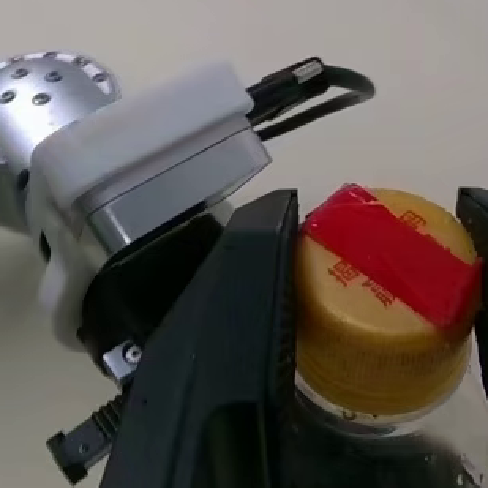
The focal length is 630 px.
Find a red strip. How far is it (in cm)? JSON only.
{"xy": [403, 259], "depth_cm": 8.5}
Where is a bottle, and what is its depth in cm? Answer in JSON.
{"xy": [392, 449], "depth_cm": 10.1}
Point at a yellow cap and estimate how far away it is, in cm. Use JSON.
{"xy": [371, 356], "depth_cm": 7.9}
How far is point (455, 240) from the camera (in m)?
0.09
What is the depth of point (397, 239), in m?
0.09
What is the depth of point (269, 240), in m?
0.08
